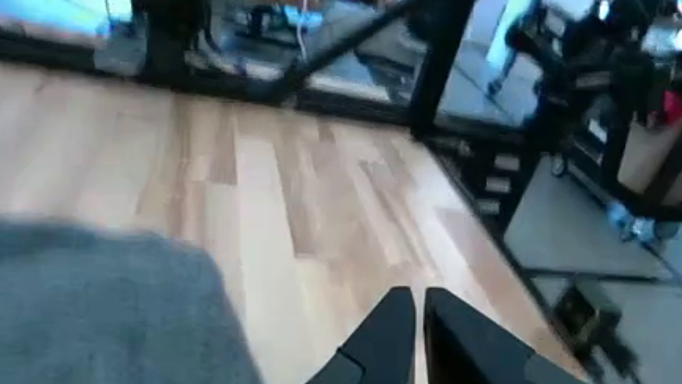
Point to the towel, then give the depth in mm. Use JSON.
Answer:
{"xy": [41, 316], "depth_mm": 246}

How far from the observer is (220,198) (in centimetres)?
55.8

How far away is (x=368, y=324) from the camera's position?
8.4cm

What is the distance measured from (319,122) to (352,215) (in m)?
0.28

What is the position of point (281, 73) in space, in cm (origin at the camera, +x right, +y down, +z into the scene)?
(-9.2, -18.6, 83.0)

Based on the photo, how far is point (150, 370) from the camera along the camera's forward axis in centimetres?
23.3

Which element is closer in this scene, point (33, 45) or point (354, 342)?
point (354, 342)

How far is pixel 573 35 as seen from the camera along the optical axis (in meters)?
0.88

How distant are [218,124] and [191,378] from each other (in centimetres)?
53.7

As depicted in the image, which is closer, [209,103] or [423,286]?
[423,286]

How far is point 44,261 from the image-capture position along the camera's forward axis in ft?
1.02

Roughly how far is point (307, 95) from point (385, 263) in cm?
42.7

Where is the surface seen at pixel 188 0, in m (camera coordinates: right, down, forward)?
(-0.189, -0.237, 0.667)

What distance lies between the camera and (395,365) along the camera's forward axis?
0.224 feet

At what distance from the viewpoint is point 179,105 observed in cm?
75.1

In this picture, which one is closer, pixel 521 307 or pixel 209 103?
pixel 521 307

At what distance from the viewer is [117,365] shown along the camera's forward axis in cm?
23.1

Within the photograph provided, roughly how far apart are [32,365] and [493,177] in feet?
3.03
